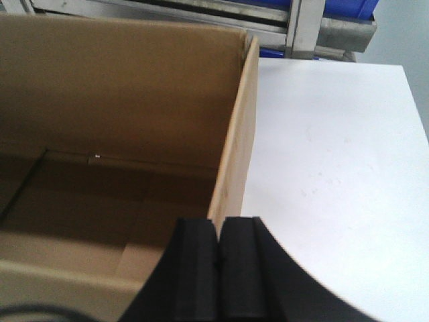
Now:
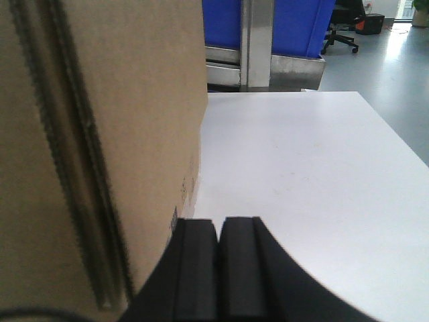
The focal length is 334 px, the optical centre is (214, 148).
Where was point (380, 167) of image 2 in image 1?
[398, 174]
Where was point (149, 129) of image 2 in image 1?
hidden
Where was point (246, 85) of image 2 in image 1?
[291, 48]
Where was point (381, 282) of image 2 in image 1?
[369, 288]
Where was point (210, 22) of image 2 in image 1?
out of view
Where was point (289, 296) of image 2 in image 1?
on the gripper
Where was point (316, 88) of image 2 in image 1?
[363, 51]
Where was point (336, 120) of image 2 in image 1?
[373, 108]
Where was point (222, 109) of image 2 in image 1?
[265, 83]
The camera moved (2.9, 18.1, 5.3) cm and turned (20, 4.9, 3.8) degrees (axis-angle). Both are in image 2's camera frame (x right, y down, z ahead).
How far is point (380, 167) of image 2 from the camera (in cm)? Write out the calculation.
In image 1: (398, 174)
Lens distortion: small
Corrected for the turn = (398, 174) rotated by (-20, -4.9, -3.8) degrees = (381, 283)
Parallax in y = 283 − 167 = 116 px
Pixels from centre = 283 − 148 = 135 px
Depth = (focal length × move down − pixels from centre × move ahead) / parallax = (334 × 18.1 − 135 × 5.3) / 116 = (6045.4 − 715.5) / 116 = 5329.9 / 116 = 45.9 cm
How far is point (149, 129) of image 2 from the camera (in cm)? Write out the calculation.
In image 1: hidden, so can't triangulate
Depth ≈ 15.1 cm
